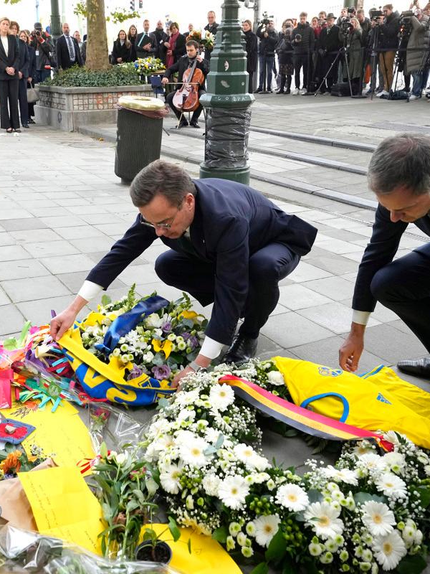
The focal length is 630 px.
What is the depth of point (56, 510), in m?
2.21
